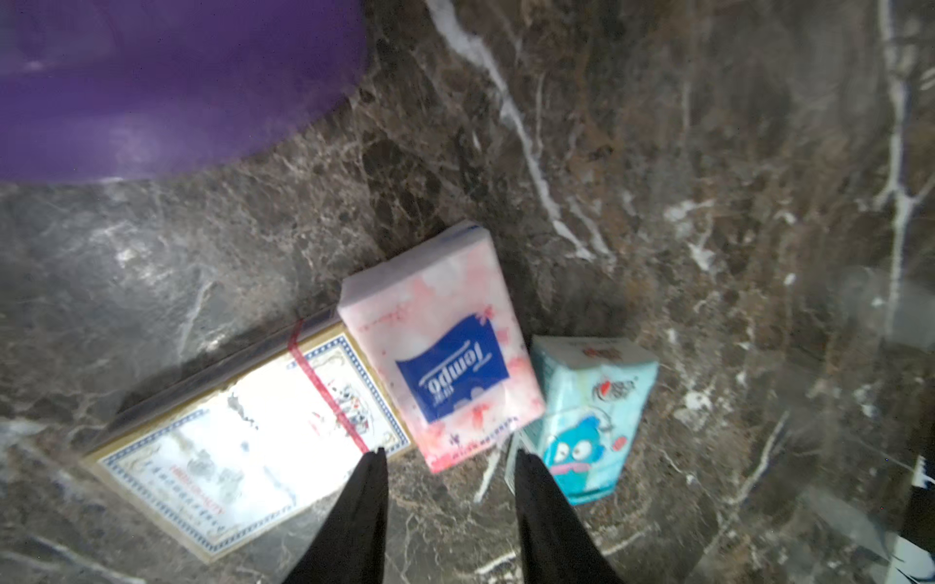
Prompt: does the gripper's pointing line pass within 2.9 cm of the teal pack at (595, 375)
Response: No

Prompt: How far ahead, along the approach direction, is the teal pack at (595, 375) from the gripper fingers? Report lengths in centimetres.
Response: Roughly 4 cm

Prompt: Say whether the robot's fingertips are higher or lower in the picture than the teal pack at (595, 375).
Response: Lower

